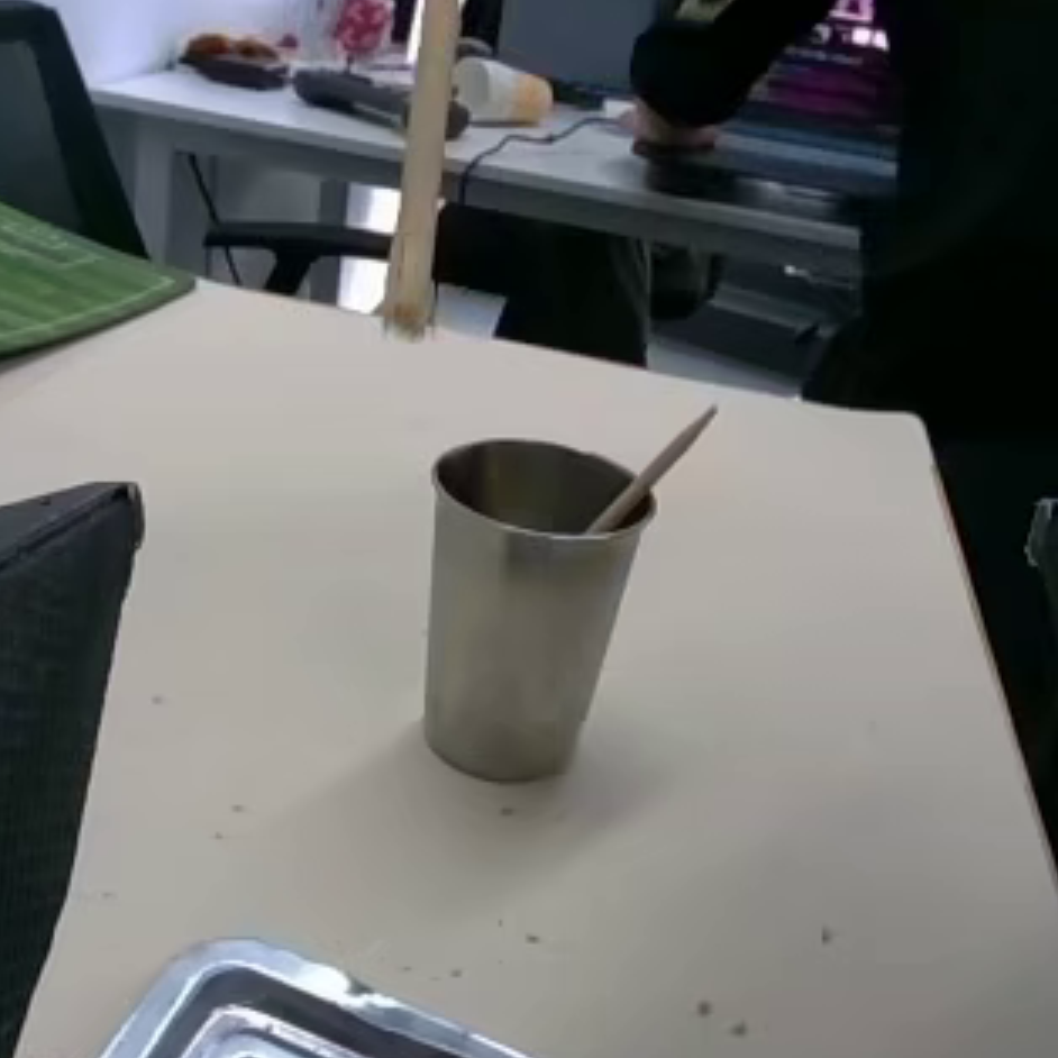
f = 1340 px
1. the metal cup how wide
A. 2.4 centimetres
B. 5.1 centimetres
B
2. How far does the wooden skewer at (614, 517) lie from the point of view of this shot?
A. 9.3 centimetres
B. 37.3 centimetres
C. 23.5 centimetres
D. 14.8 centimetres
B
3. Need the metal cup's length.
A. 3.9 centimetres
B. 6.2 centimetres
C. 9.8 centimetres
C
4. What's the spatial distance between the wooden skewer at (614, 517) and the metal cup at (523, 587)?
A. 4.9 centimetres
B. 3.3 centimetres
B
